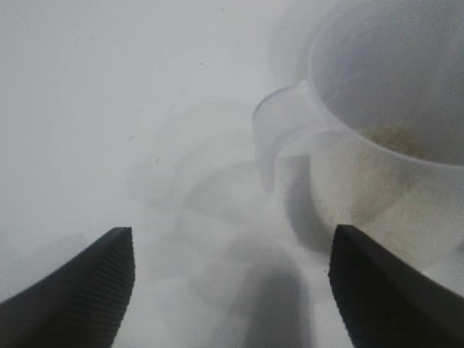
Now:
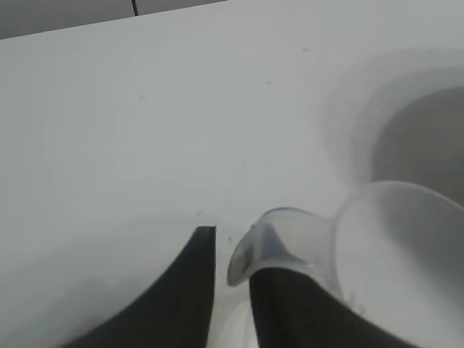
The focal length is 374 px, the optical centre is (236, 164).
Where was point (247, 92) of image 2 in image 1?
[195, 18]
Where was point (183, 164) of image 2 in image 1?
[119, 93]
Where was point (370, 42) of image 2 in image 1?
out of view
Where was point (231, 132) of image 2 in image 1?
[172, 58]
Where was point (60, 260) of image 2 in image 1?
out of view
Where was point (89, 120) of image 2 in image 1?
[33, 59]
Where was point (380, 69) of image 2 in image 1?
out of view
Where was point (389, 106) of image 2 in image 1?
[345, 17]
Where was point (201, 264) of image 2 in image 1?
on the gripper
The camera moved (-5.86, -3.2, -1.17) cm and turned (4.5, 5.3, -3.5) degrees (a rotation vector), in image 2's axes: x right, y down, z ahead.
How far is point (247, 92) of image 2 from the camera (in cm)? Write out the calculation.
Same point in image 1: (195, 18)
Lens distortion: small
Corrected for the turn = (195, 18) rotated by (-4.5, -5.3, 3.5) degrees = (169, 46)
Shift in x = 169 - 247 = -78 px
Pixels from centre = 169 - 236 = -67 px
Depth = (focal length * move right - pixels from centre * move ahead) / shift = (374 * (-5.86) - (-67) * (-1.17)) / (-78) = (-2191.64 - 78.39) / (-78) = -2270.03 / (-78) = 29.1 cm
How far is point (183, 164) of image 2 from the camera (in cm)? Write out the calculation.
Same point in image 1: (119, 93)
Lens distortion: small
Corrected for the turn = (119, 93) rotated by (-4.5, -5.3, 3.5) degrees = (85, 113)
Shift in x = 85 - 183 = -98 px
Pixels from centre = 85 - 236 = -151 px
Depth = (focal length * move right - pixels from centre * move ahead) / shift = (374 * (-5.86) - (-151) * (-1.17)) / (-98) = (-2191.64 - 176.67) / (-98) = -2368.31 / (-98) = 24.2 cm
